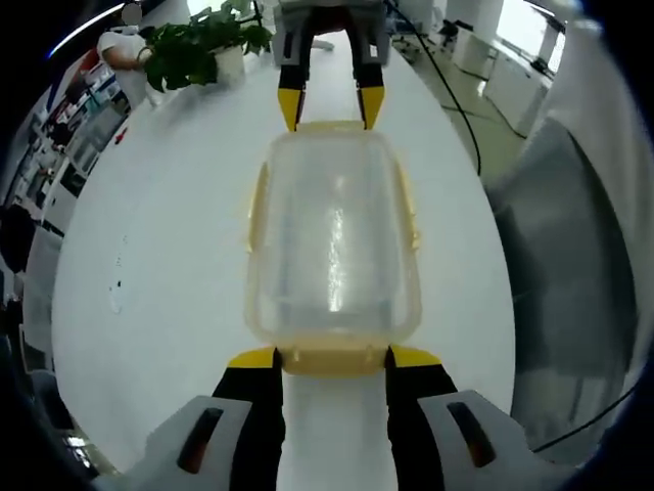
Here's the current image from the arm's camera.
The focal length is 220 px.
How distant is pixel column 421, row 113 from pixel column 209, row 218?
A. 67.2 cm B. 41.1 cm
B. 41.1 cm
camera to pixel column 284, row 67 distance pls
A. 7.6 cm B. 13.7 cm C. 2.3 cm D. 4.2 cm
B. 13.7 cm
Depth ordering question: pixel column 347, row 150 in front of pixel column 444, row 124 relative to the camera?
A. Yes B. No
A. Yes
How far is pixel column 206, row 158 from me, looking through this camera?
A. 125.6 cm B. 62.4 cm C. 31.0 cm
C. 31.0 cm
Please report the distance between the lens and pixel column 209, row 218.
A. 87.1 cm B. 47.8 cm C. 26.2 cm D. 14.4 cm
C. 26.2 cm
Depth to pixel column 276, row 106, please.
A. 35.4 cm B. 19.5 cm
A. 35.4 cm
